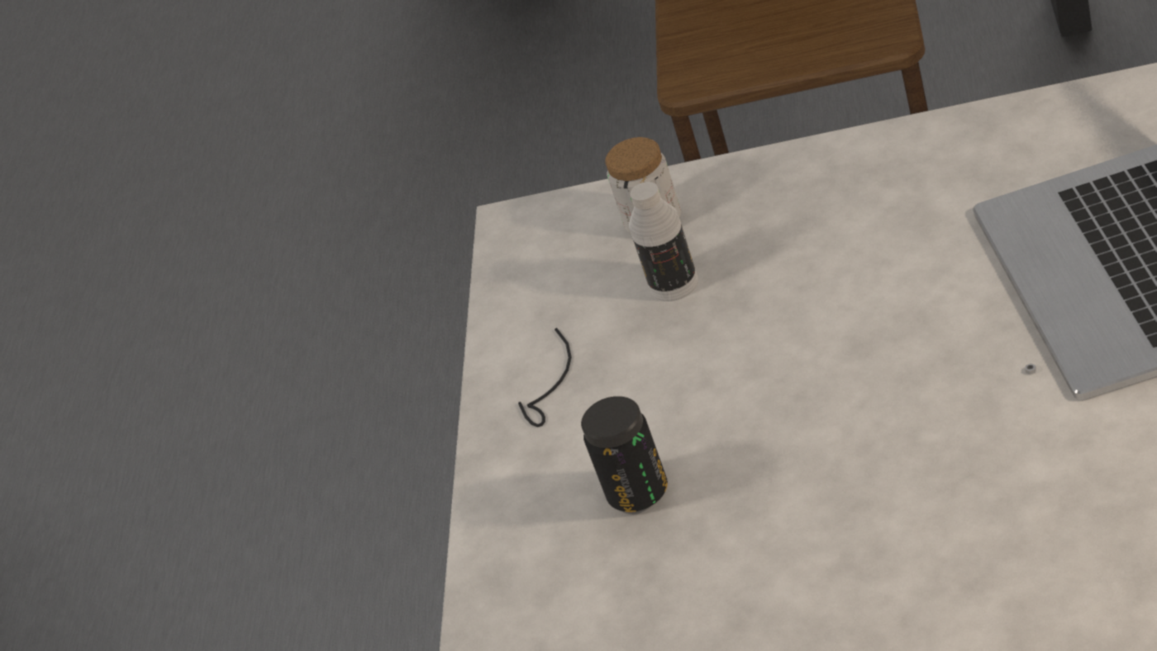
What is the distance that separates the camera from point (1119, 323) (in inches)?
78.49

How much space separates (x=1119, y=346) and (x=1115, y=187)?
24.1 cm

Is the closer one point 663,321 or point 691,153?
point 663,321

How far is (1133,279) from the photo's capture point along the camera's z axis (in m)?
2.03

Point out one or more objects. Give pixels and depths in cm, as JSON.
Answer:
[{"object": "bottle", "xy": [661, 244], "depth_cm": 216.8}]

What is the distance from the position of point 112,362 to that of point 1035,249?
235.5 cm

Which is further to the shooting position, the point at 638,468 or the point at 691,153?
the point at 691,153

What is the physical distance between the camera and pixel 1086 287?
6.705 feet

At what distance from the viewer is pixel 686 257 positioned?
7.208 feet

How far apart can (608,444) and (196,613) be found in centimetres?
167.0

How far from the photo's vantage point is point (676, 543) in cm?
195.5

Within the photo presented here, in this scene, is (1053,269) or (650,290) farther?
(650,290)

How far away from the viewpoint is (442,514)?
3.44m

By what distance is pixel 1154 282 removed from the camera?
6.629 ft

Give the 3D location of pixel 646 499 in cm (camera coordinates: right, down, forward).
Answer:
(6.6, 16.9, 198.5)

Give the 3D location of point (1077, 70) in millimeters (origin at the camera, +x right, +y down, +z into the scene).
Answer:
(941, -481, 3855)

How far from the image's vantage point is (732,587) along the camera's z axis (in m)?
1.90

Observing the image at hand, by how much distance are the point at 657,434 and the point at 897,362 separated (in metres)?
0.25
